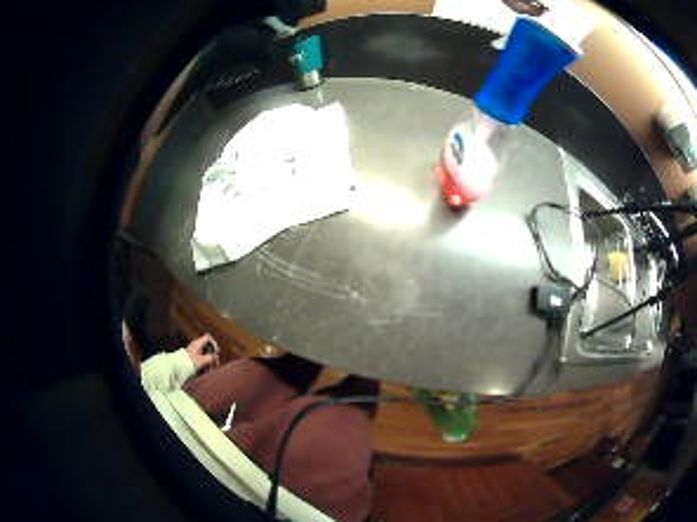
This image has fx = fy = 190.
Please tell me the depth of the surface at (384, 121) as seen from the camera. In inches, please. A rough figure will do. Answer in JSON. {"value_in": 12}
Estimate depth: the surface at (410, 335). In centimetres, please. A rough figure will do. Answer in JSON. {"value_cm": 22}
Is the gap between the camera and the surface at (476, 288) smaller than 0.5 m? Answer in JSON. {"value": true}
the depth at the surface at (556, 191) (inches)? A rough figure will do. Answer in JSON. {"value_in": 8}
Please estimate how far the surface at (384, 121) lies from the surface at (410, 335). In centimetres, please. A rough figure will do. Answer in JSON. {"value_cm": 38}
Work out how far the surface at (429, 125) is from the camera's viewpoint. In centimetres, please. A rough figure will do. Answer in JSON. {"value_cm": 29}
